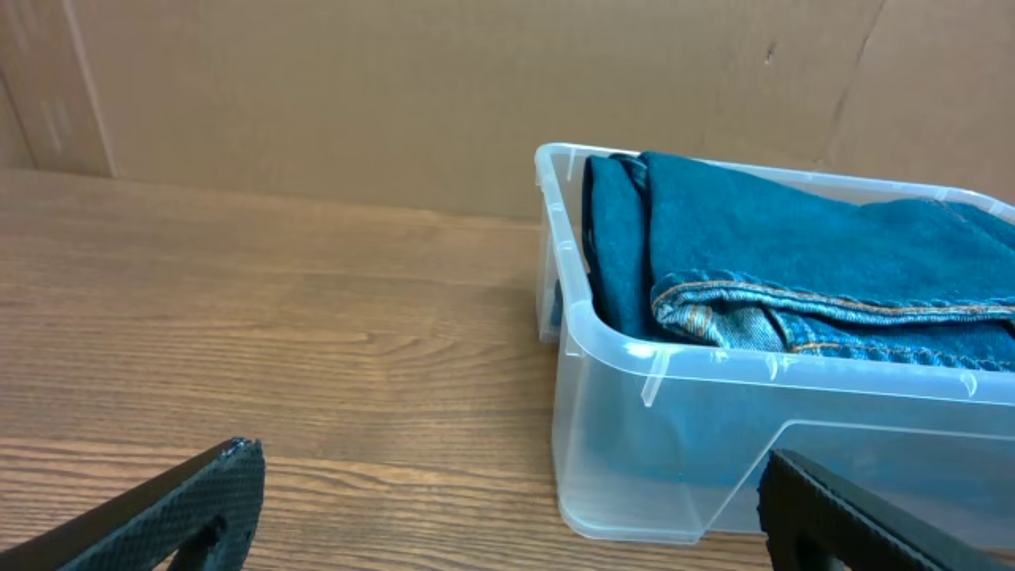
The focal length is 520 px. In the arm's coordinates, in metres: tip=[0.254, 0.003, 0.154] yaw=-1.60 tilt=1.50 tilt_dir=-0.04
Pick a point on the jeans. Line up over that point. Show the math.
Jeans: at (825, 252)
Where the gripper would land: below the image
Error right in the image ≈ 0.181 m
Error up in the image ≈ 0.192 m
Image right, in the arm's axes = (cos(yaw), sin(yaw)) = (cos(-1.60), sin(-1.60)) = (-0.029, -1.000)
Image up, in the arm's axes = (-sin(yaw), cos(yaw)) = (1.000, -0.029)
Move = error right × image right + error up × image up = 0.181 × (-0.029, -1.000) + 0.192 × (1.000, -0.029) = (0.187, -0.187) m
New position = tip + move = (0.254, 0.003) + (0.187, -0.187) = (0.441, -0.184) m
Length of the move = √(0.187² + (-0.187)²) = 0.264 m
Lined up to begin with (within 0.02 m)? 0.264 ≥ 0.02, so no
